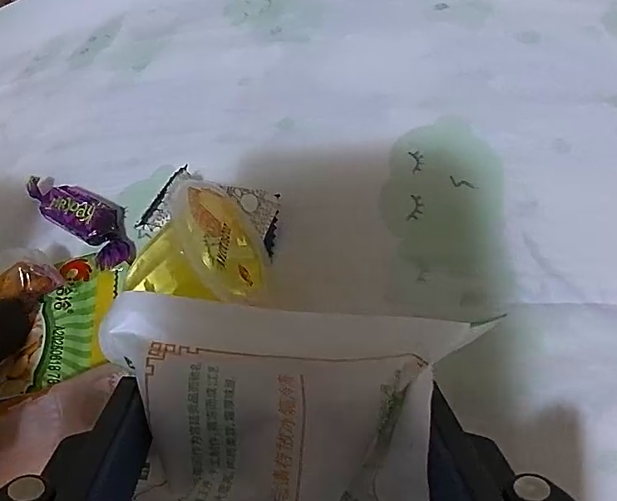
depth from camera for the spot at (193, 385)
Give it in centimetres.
10.2 centimetres
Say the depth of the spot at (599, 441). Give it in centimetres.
11.3 centimetres
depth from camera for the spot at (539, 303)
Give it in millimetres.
141 millimetres
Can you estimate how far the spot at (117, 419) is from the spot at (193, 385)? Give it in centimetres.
1.8 centimetres
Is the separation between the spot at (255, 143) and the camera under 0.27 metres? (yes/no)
yes
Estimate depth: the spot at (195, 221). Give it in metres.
0.145 metres
